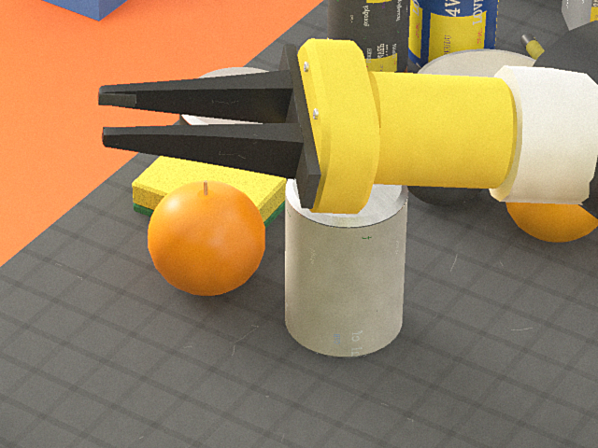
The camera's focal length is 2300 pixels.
Operator: which is deeper the point at (84, 76) or the can near (346, 273)
Robot: The point at (84, 76)
Operator: Report the depth value at the point at (469, 122).
Robot: 1.10 meters
Operator: what depth is the point at (133, 266) at
Robot: 1.50 meters
Operator: What's the straight distance from the point at (448, 2) over to the point at (84, 76)?
Robot: 1.61 meters
Operator: Verify: the point at (499, 347) has smaller depth from the camera than the point at (491, 17).
Robot: Yep
